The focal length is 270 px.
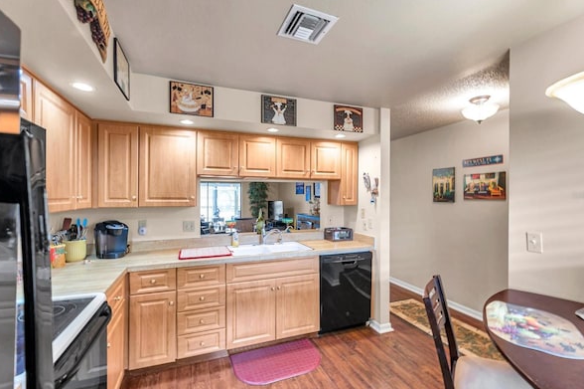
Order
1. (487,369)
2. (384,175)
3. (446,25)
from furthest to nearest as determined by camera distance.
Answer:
(384,175), (446,25), (487,369)

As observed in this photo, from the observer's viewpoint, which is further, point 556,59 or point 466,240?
point 466,240

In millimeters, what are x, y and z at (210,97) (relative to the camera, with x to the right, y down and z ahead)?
(-743, -880, 2443)

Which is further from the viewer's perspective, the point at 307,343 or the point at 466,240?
the point at 466,240

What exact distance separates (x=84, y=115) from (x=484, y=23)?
9.68ft

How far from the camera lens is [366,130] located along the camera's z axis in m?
3.09

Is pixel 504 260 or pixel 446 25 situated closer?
pixel 446 25

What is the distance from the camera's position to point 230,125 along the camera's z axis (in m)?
2.64

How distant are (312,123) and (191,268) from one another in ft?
6.01

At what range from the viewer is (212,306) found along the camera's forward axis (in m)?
2.42

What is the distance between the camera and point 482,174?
11.0 ft

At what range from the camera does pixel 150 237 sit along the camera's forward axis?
2.75 metres

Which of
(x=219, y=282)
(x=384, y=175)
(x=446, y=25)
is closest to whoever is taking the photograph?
(x=446, y=25)

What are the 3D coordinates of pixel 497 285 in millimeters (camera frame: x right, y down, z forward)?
(2409, 1063, 3199)

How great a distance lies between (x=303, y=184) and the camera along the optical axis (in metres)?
3.69

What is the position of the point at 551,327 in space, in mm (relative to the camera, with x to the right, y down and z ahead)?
(1206, 619, 1266)

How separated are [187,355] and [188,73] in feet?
7.86

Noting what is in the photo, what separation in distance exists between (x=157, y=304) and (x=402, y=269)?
379 cm

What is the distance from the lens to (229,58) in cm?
201

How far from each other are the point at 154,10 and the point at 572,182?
8.52 feet

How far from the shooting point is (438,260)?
12.9ft

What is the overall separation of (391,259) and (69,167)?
4.61m

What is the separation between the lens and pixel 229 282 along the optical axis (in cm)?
249
